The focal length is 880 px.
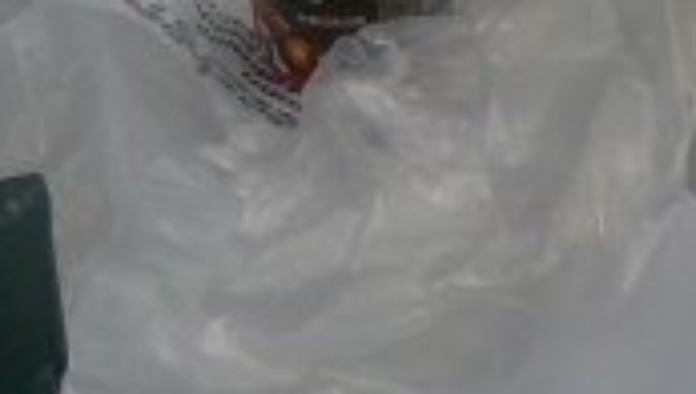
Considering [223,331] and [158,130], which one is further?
[158,130]

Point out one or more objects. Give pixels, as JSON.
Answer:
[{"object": "crumpled clear plastic bag", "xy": [227, 170]}]

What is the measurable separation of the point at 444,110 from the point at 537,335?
0.223 feet

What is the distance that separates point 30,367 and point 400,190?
0.13 metres

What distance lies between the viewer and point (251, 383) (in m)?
0.16

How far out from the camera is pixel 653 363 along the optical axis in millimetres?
193

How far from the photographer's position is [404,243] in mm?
189

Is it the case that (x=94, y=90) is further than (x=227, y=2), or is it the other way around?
(x=227, y=2)

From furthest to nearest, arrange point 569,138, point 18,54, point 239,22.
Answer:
point 239,22
point 18,54
point 569,138

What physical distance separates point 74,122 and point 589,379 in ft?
0.43

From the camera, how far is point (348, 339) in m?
0.17

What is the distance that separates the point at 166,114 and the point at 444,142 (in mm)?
66

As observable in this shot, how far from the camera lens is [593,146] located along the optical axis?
19.2 cm

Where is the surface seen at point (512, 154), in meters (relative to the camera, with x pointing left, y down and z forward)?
(-0.037, -0.009, 0.191)

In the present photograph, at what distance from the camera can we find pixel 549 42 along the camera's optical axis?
0.22 metres

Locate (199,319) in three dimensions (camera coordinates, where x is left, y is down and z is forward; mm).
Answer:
(29, 24, 178)

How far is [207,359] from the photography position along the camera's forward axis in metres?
0.17

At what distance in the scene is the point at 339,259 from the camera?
188 millimetres
